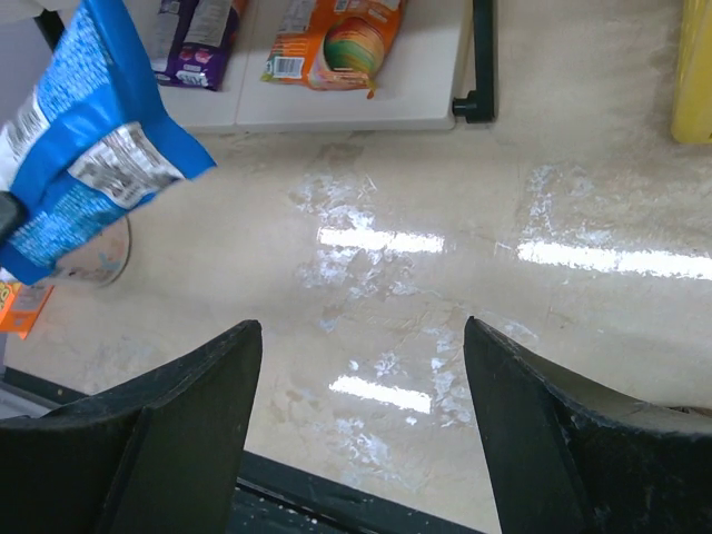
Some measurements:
(1) Which sits further from the lens, the spot at pixel (488, 300) or the spot at pixel (286, 285)?
Solution: spot at pixel (286, 285)
(2) Quick one: depth of the spot at pixel (552, 463), in millimetres? Roughly is fine.
Solution: 77
(3) Find which of the spot at pixel (90, 415) and the spot at pixel (475, 35) lies farther from the camera.
Solution: spot at pixel (475, 35)
